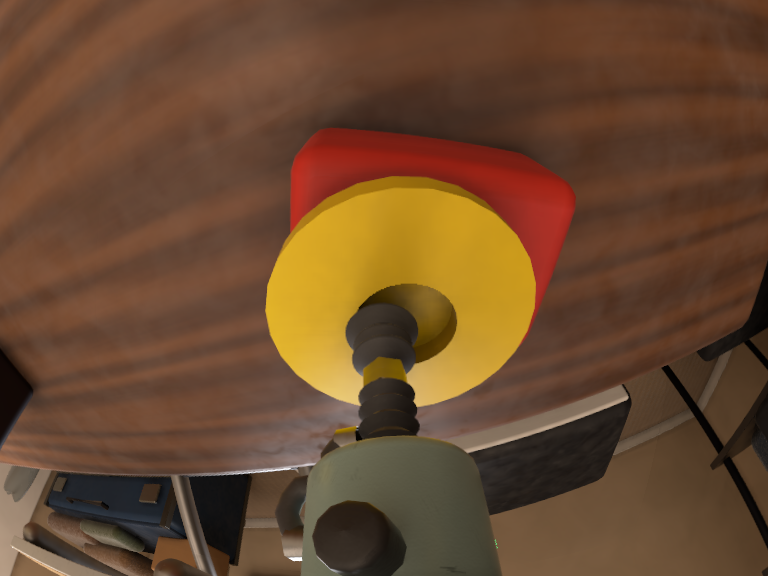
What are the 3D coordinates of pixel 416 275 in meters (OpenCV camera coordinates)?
(0.010, -0.004, 0.113)

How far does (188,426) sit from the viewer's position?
331 mm

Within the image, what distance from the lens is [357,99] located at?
0.591ft

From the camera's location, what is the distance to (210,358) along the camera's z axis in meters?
0.277

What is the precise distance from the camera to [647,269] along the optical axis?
251 mm

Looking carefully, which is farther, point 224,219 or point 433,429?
point 433,429

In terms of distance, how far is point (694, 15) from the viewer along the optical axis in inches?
5.38

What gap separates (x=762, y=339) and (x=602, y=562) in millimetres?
1496

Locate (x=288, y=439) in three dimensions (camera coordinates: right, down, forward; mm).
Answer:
(-97, 154, 342)

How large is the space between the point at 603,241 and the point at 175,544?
5.939 ft

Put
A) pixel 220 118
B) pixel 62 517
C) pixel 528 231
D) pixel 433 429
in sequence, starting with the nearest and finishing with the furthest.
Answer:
pixel 528 231 < pixel 220 118 < pixel 433 429 < pixel 62 517

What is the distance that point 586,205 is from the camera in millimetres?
219

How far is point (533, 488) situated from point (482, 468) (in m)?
0.256

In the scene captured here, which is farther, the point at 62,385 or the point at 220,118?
the point at 62,385

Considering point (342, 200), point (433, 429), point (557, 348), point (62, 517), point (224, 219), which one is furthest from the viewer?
point (62, 517)

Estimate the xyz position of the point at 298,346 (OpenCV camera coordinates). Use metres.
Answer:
(-0.031, 0.021, 0.129)

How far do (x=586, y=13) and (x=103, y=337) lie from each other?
0.440m

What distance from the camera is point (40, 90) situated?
0.476 feet

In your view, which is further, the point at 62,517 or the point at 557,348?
the point at 62,517

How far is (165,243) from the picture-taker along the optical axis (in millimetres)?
219

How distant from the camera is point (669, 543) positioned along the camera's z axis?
4.158 feet

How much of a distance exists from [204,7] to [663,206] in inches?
13.16

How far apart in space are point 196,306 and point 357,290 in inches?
7.38
